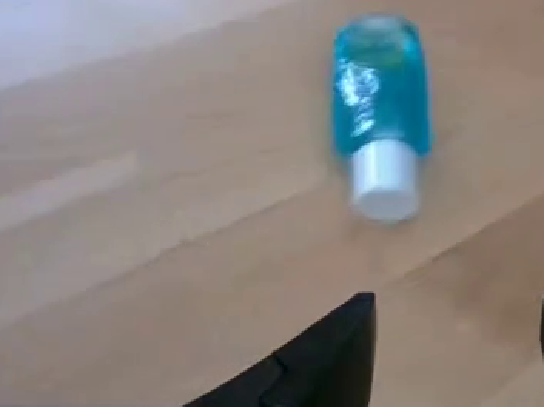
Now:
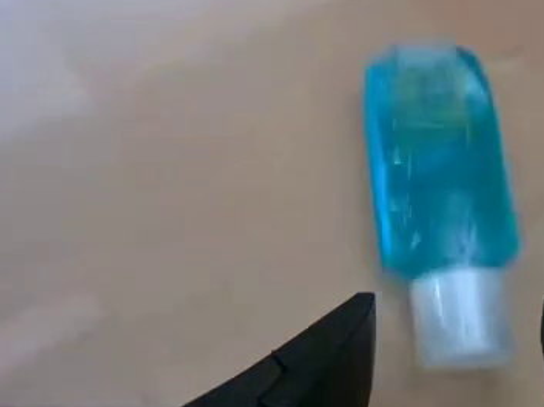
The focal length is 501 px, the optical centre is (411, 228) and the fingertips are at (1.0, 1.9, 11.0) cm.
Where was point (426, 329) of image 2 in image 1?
[359, 182]
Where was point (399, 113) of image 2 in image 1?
[356, 56]
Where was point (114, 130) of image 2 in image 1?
[157, 66]
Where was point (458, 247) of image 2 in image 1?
[385, 131]
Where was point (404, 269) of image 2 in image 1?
[348, 148]
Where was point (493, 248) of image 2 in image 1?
[411, 134]
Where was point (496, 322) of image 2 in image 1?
[410, 178]
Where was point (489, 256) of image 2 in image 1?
[407, 137]
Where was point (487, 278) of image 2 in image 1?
[404, 149]
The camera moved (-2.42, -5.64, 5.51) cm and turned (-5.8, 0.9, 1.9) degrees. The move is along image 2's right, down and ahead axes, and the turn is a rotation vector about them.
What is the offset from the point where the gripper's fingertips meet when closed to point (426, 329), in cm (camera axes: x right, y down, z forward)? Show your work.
In image 1: (359, 182)
Lens distortion: small
Corrected for the turn = (359, 182) rotated by (5.8, -0.9, -1.9) degrees = (348, 132)
Shift in y = 132 - 329 = -197 px
Pixels from centre = 132 - 228 = -96 px
Depth = (focal length * move down - pixels from centre * move ahead) / shift = (501 * (-5.64) - (-96) * 5.51) / (-197) = (-2825.64 - (-528.96)) / (-197) = -2296.68 / (-197) = 11.7 cm
Right of the camera = (x - centre x) * depth / focal length = (426 - 411) * 11.7 / 501 = 0.4 cm
Down from the camera = (y - centre y) * depth / focal length = (329 - 228) * 11.7 / 501 = 2.4 cm
Offset = (right, down, depth) - fingertips = (0.4, 2.4, 11.7) - (1.0, 1.9, 11.0) = (-0.6, 0.5, 0.7) cm
Between the fingers? maybe
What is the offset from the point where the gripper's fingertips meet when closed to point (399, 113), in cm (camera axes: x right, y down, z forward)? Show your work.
In image 1: (356, 56)
Lens distortion: small
Corrected for the turn = (356, 56) rotated by (5.8, -0.9, -1.9) degrees = (339, -1)
Shift in y = -1 - 113 = -114 px
Pixels from centre = -1 - 228 = -229 px
Depth = (focal length * move down - pixels from centre * move ahead) / shift = (501 * (-5.64) - (-229) * 5.51) / (-114) = (-2825.64 - (-1261.79)) / (-114) = -1563.85 / (-114) = 13.7 cm
Right of the camera = (x - centre x) * depth / focal length = (399 - 411) * 13.7 / 501 = -0.3 cm
Down from the camera = (y - centre y) * depth / focal length = (113 - 228) * 13.7 / 501 = -3.1 cm
Offset = (right, down, depth) - fingertips = (-0.3, -3.1, 13.7) - (1.0, 1.9, 11.0) = (-1.3, -5.0, 2.7) cm
Between the fingers? no
